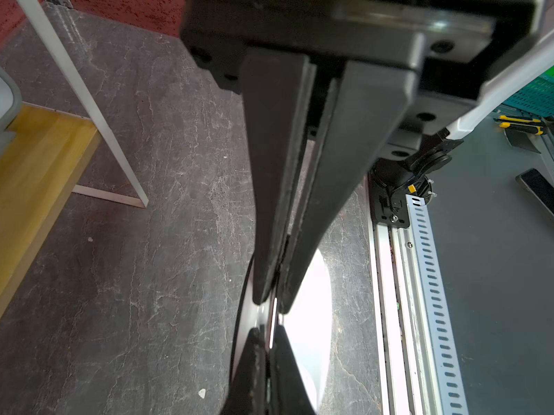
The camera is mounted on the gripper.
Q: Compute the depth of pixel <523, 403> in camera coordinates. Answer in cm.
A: Maybe 36.1 centimetres.
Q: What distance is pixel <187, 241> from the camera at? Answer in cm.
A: Somewhere near 34.5 centimetres.
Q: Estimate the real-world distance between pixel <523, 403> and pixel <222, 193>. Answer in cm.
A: Roughly 54.1 centimetres.
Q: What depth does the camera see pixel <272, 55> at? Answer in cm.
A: About 6.7 centimetres from the camera.
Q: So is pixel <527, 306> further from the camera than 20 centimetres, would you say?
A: yes
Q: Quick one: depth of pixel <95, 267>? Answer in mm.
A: About 302 millimetres.
